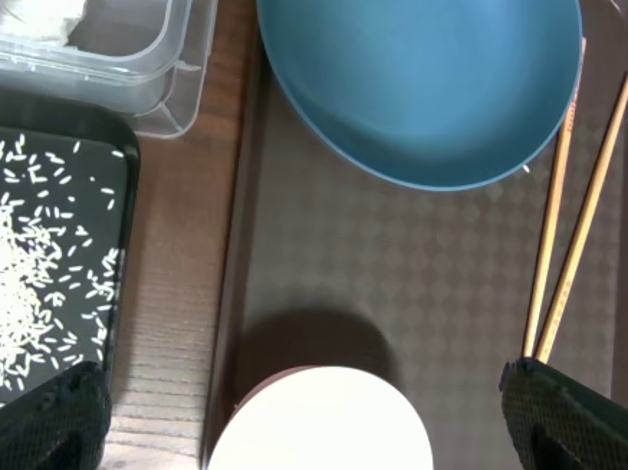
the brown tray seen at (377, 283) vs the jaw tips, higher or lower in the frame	higher
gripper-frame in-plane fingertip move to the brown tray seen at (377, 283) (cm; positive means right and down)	[4.7, 9.4]
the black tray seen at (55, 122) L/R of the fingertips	left
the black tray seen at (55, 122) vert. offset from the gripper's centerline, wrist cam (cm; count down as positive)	-0.9
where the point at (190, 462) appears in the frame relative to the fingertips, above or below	below
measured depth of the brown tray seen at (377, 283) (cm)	29.5
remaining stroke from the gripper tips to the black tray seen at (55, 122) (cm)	17.5
